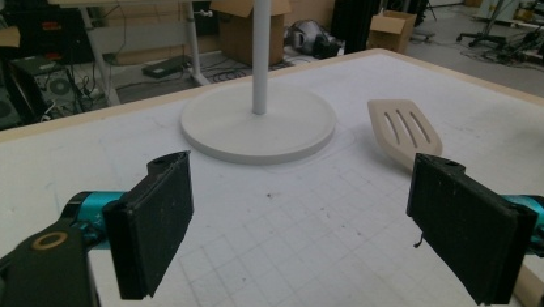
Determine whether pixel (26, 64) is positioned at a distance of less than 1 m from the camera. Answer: No
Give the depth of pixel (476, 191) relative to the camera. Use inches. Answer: 2.8 in
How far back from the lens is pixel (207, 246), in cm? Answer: 22.9 cm
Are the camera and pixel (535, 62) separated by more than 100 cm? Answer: Yes
